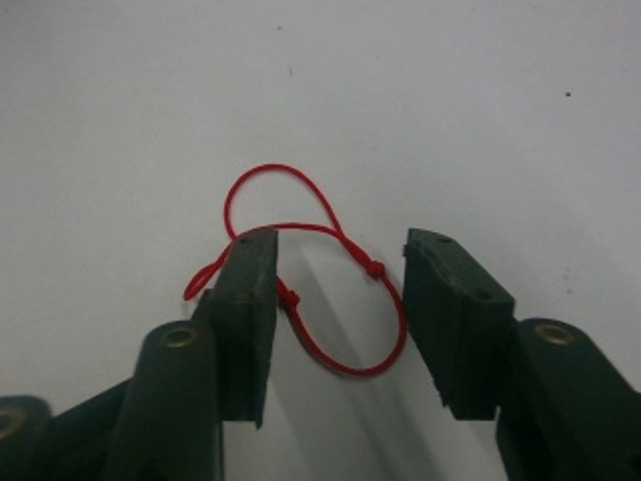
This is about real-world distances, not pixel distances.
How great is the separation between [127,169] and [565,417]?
124mm

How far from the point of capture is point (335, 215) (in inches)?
4.82

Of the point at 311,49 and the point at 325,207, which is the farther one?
the point at 311,49

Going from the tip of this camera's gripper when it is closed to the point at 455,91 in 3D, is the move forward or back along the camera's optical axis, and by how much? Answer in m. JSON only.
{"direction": "forward", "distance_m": 0.029}

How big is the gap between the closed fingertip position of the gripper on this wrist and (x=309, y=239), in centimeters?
1.2

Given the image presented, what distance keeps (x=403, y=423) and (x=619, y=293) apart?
6.6 centimetres

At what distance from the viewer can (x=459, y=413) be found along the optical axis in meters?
0.072

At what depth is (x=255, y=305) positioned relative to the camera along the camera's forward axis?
0.221 ft

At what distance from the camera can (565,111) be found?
0.139 meters

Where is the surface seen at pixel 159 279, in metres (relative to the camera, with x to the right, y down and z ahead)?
(-0.043, 0.010, 0.114)

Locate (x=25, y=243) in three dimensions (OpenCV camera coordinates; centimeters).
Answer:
(-8.3, 0.1, 11.8)

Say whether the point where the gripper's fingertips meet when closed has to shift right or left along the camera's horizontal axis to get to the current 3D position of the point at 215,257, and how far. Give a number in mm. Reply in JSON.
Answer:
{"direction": "left", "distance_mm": 33}

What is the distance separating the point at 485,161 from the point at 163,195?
9.5 centimetres

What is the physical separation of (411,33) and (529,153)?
0.195 feet

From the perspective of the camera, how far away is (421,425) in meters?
0.100

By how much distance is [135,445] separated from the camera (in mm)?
46

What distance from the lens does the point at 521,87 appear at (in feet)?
0.468

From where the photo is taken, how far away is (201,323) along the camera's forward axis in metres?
0.066

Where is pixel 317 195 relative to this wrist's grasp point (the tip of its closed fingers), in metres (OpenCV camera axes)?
(-0.005, -0.019, 0.013)

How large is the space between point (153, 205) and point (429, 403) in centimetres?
9.0

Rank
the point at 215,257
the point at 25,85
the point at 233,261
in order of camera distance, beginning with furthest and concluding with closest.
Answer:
1. the point at 25,85
2. the point at 215,257
3. the point at 233,261

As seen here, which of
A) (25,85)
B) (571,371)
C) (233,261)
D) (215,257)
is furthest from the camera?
(25,85)

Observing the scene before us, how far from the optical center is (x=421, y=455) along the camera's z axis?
9.7 cm

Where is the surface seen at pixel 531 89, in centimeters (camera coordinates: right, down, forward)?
(6.8, -4.9, 14.2)

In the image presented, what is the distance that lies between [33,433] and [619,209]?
143 millimetres

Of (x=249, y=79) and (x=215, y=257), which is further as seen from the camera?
(x=249, y=79)
